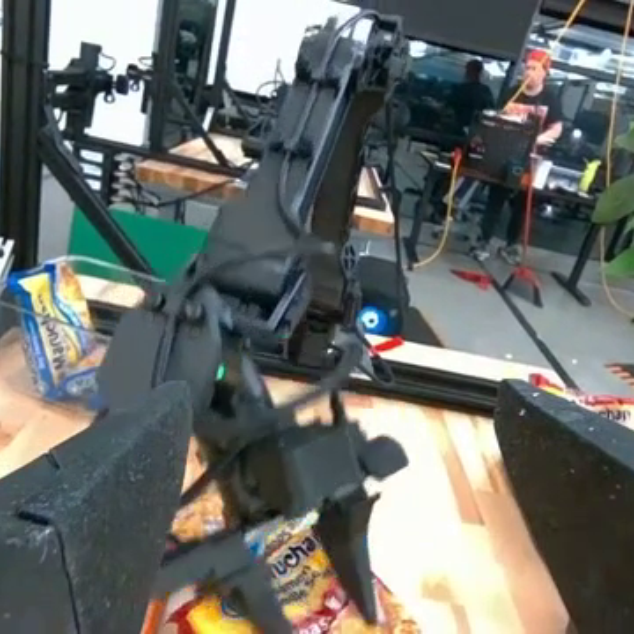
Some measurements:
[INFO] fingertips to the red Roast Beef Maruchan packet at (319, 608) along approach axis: 18.9 cm
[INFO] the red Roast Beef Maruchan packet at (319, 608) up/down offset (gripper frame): 25.9 cm down
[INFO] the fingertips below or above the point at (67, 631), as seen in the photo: above
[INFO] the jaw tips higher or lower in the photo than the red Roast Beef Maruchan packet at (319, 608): higher
